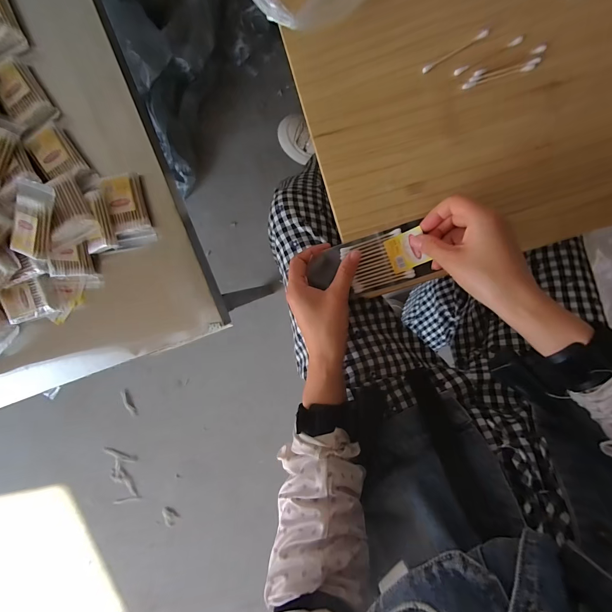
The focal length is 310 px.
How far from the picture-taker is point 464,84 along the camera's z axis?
31.8 cm

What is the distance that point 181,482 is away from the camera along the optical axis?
99.2cm

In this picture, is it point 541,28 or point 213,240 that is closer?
point 541,28

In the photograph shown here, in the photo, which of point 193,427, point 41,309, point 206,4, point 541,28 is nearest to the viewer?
point 541,28

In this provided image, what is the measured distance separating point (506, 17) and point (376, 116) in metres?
0.15

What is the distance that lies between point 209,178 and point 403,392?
0.77 metres

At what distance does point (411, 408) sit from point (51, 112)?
0.60 metres

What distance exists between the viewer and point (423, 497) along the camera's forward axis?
0.28 m

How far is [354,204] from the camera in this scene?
0.34 meters

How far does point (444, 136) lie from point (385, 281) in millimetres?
166

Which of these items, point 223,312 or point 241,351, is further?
point 241,351

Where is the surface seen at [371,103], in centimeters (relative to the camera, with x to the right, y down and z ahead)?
(7.1, -21.7, 32.8)

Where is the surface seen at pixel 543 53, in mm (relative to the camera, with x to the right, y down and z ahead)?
(243, -257, 306)

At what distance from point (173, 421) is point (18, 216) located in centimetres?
75.5

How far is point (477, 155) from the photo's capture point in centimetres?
32.1

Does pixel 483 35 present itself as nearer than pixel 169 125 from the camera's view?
Yes

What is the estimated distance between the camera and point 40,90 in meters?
0.41

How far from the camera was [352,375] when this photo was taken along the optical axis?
37.1cm

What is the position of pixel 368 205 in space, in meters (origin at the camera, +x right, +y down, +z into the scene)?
(0.071, -0.112, 0.340)

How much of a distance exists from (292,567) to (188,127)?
0.94m

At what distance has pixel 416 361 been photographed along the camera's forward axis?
390mm

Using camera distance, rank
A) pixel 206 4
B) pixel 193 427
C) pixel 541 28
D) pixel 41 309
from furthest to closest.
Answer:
pixel 193 427, pixel 206 4, pixel 41 309, pixel 541 28

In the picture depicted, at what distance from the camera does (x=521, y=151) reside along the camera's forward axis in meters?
0.32
